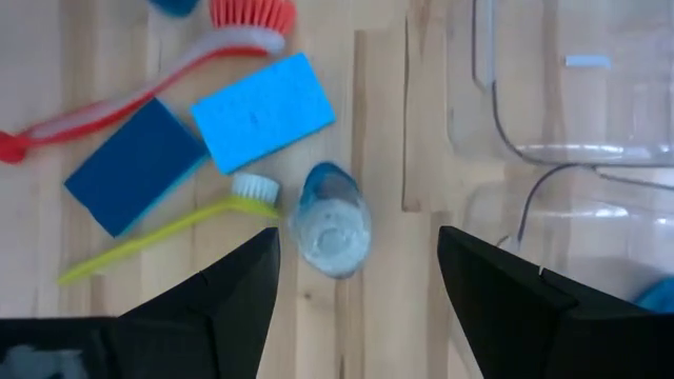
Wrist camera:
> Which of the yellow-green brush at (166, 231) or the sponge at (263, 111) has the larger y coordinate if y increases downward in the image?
the yellow-green brush
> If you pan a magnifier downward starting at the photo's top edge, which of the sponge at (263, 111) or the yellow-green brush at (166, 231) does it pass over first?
the sponge
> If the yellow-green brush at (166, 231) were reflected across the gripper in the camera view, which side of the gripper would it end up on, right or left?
right
